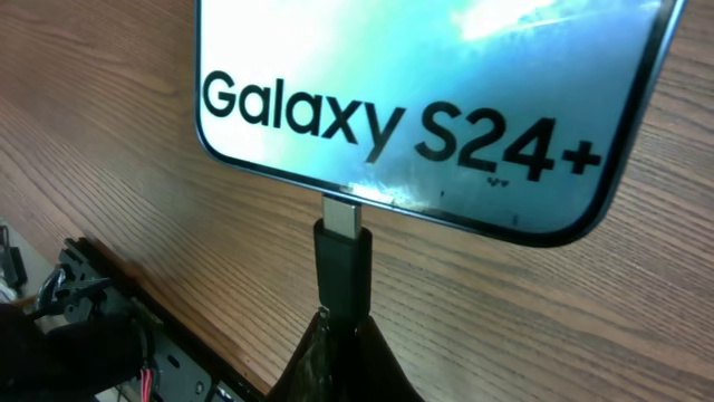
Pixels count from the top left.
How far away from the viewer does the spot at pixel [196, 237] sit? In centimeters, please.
35.4 cm

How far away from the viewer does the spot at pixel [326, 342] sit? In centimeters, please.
7.4 cm

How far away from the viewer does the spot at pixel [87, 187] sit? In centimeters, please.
42.3 cm

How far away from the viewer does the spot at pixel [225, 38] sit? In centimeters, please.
6.7 cm

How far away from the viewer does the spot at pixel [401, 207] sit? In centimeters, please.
6.3 cm

